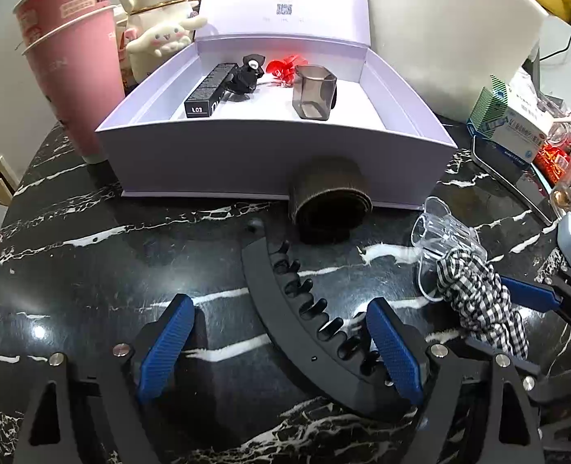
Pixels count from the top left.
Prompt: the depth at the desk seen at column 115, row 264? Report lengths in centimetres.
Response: 12.7 cm

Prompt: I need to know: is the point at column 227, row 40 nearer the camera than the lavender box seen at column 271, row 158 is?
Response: no

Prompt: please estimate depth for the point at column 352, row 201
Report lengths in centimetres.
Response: 12.4 cm

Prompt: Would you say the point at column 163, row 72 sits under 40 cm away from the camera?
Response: yes

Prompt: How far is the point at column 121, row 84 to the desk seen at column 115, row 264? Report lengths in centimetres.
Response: 15.7 cm

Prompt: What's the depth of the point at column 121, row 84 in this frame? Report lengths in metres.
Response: 0.156 m

